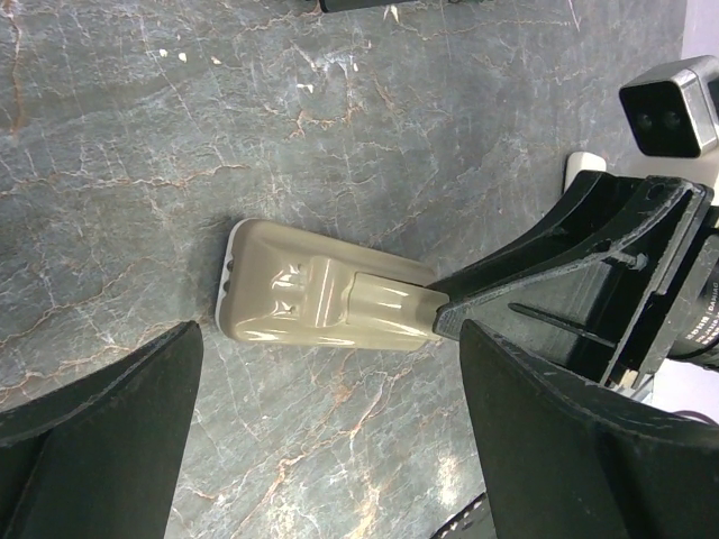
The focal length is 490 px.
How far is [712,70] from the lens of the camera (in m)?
0.221

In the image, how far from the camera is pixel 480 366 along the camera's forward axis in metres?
0.146

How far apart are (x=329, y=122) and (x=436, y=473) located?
24.4cm

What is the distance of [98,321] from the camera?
0.528 feet

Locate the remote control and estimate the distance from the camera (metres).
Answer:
(301, 299), 0.198 metres

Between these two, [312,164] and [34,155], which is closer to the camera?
[34,155]

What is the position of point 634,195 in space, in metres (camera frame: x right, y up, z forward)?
(0.122, 0.033, 0.221)

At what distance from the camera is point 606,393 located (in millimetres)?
94

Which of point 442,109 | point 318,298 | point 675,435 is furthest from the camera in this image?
point 442,109

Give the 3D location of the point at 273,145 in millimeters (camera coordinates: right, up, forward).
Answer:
(-37, 53, 205)

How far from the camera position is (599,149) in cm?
47.7

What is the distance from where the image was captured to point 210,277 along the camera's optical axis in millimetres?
191

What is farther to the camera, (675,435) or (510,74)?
(510,74)

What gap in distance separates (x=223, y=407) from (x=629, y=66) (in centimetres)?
52.9

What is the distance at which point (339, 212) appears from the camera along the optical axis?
0.779ft

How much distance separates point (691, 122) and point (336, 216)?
0.548 feet

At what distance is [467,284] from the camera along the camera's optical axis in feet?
0.799

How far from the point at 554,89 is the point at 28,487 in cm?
41.9
